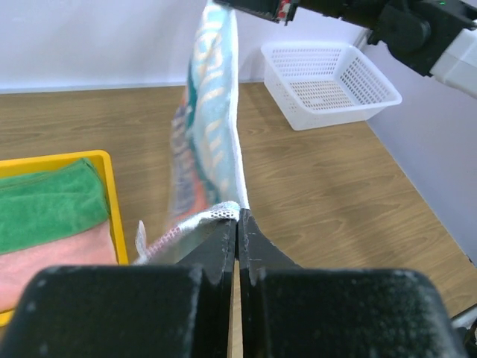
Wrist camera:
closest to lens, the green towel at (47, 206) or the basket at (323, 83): green towel
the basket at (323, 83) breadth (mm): 333
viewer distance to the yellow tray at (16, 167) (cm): 45.5
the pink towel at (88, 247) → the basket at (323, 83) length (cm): 77.9
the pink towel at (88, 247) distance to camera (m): 0.442
